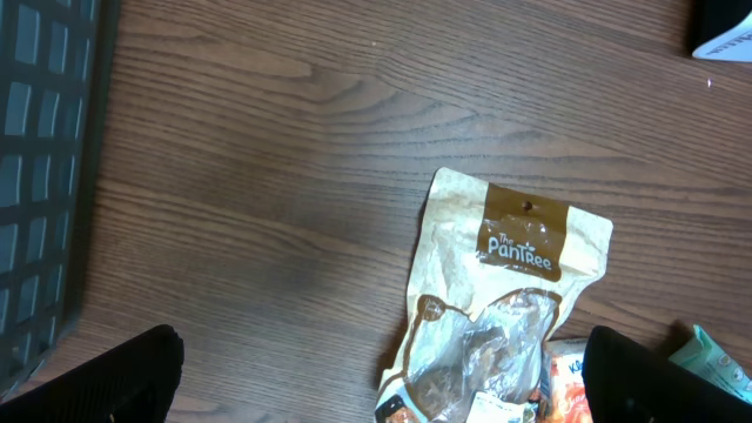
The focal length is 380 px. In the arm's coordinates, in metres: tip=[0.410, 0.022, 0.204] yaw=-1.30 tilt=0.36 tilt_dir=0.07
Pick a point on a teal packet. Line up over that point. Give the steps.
Teal packet: at (700, 356)
Going straight down, the gripper lands at: (356, 228)
Offset right in the image ≈ 0.285 m
Offset up in the image ≈ -0.104 m
Image right, in the arm's axes = (cos(yaw), sin(yaw)) = (cos(-1.30), sin(-1.30)) = (0.267, -0.964)
Image up, in the arm's axes = (-sin(yaw), cos(yaw)) = (0.964, 0.267)
Move = offset right · image right + offset up · image up = 0.285 · (0.267, -0.964) + (-0.104) · (0.964, 0.267) = (-0.024, -0.303) m
Goal = tip + move = (0.410, 0.022) + (-0.024, -0.303) = (0.386, -0.281) m
Length of the move = √((-0.024)² + (-0.303)²) = 0.304 m
Lined up before the move (within 0.02 m)? 0.304 ≥ 0.02, so no
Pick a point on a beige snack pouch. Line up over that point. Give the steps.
Beige snack pouch: at (512, 252)
Going straight down, the gripper lands at: (356, 228)
Offset right in the image ≈ 0.118 m
Offset up in the image ≈ -0.015 m
Image right, in the arm's axes = (cos(yaw), sin(yaw)) = (cos(-1.30), sin(-1.30)) = (0.267, -0.964)
Image up, in the arm's axes = (-sin(yaw), cos(yaw)) = (0.964, 0.267)
Move = offset right · image right + offset up · image up = 0.118 · (0.267, -0.964) + (-0.015) · (0.964, 0.267) = (0.017, -0.118) m
Goal = tip + move = (0.410, 0.022) + (0.017, -0.118) = (0.427, -0.096) m
Length of the move = √(0.017² + (-0.118)²) = 0.119 m
Lined up before the move (within 0.02 m)? 0.119 ≥ 0.02, so no
